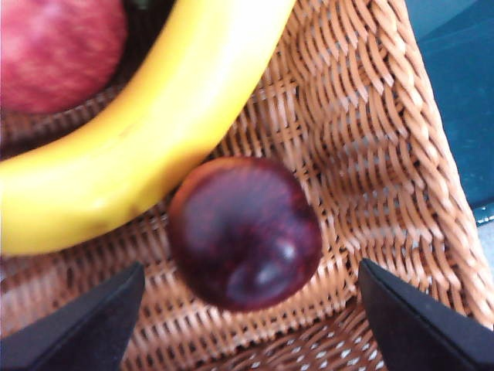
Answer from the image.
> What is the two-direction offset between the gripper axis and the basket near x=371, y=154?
right by 4.9 centimeters / up by 3.2 centimeters
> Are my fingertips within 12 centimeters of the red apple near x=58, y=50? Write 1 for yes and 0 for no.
1
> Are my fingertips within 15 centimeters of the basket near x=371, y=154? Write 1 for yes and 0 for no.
1
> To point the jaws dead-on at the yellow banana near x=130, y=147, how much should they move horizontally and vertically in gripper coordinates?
left by 4.6 centimeters / up by 3.9 centimeters
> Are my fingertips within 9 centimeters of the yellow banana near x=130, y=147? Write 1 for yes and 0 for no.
1
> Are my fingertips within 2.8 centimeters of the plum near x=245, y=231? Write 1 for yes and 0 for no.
1
